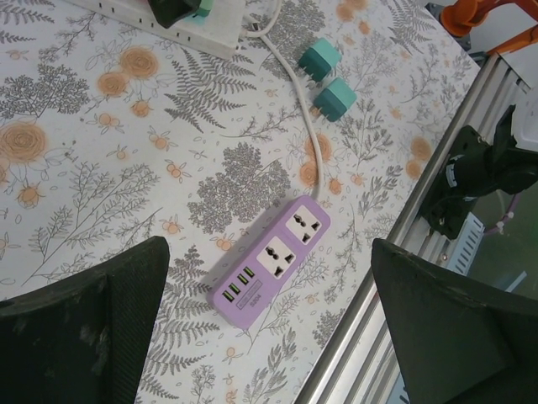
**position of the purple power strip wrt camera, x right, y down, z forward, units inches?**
[-0.8, 3.5, 12.9]

